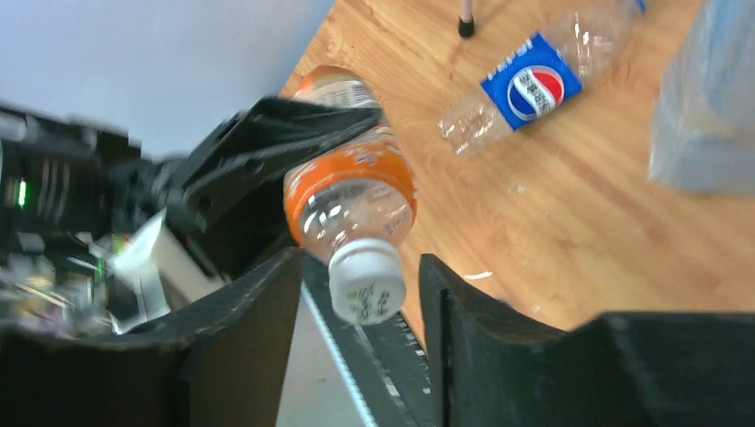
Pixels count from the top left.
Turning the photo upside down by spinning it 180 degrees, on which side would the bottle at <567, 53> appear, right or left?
Left.
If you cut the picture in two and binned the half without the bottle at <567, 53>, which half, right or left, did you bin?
Left.
